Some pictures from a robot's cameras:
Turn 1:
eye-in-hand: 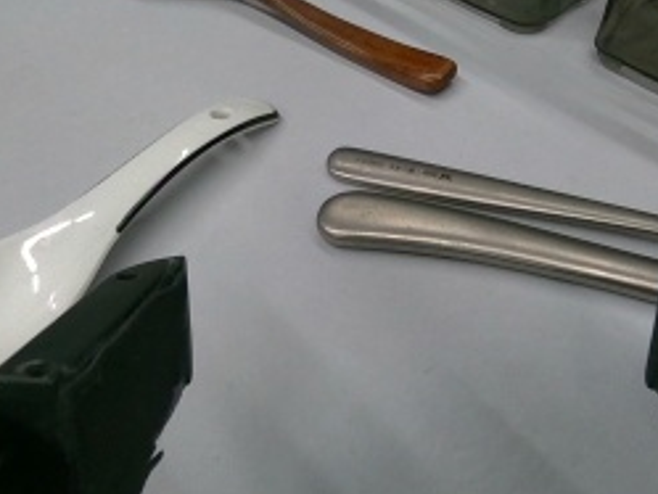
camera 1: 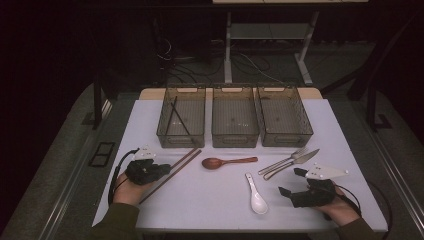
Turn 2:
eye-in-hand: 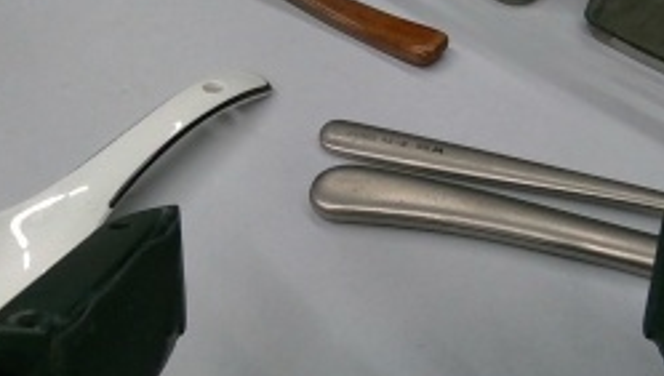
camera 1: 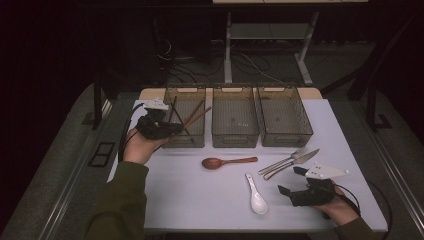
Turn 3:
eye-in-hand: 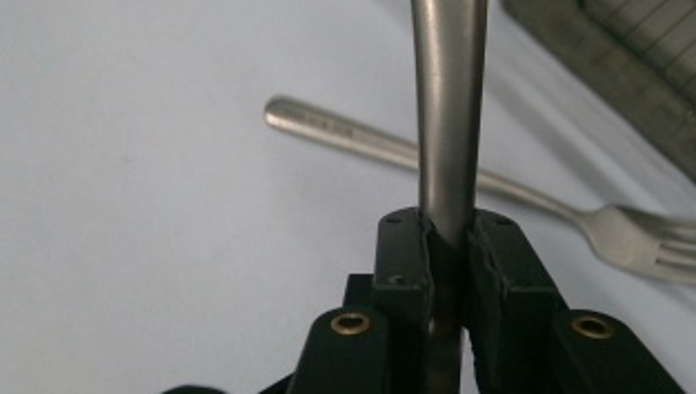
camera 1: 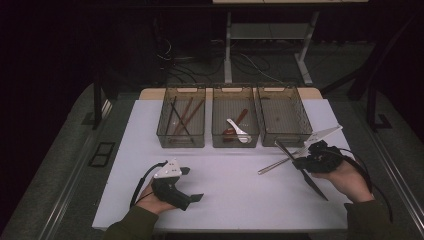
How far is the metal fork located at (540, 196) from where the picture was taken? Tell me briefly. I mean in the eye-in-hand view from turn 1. Approximately 15.8 cm.
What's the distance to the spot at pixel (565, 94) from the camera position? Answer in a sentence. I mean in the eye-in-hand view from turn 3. The depth is 18.4 cm.
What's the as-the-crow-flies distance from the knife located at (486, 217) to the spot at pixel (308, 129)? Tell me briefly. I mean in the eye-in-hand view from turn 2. ~6.3 cm
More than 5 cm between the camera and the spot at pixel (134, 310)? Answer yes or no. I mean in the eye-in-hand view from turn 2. yes
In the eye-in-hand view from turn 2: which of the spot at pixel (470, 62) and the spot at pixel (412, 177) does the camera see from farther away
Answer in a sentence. The spot at pixel (470, 62) sits farther back.
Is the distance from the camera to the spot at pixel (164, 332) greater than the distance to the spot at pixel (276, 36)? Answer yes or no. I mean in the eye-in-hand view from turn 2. no
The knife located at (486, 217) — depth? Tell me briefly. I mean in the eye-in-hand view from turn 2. About 15.0 cm.
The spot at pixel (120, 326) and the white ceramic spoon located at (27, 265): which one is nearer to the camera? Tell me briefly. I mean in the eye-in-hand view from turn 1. Should be the spot at pixel (120, 326).
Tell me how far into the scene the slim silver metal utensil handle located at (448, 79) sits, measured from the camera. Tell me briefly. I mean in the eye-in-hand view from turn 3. Depth: 7.8 cm.
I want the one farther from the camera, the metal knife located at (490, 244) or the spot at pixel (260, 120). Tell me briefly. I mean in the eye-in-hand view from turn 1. the spot at pixel (260, 120)
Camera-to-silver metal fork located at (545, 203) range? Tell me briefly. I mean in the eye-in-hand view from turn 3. Approximately 16.9 cm.
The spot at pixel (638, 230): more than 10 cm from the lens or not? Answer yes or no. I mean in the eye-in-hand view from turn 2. yes
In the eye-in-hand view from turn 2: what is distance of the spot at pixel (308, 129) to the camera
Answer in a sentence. The depth is 18.1 cm.
